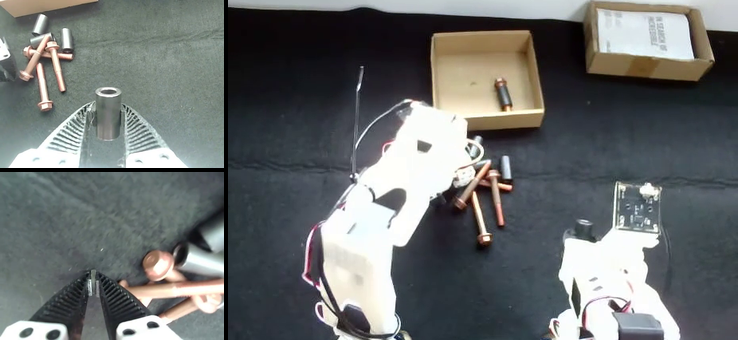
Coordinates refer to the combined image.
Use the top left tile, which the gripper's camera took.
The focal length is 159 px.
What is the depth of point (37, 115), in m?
0.234
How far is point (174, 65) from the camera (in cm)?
23.6
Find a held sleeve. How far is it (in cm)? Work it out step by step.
Location: (108, 122)
Edges: (108, 87), (108, 140)
Size in the image = 140 - 87 = 53 px
Actual size ≈ 4.0 cm
Depth = focal length * actual size / size in the image = 159 * 4.0 / 53 = 12.0 cm
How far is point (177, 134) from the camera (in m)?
0.208
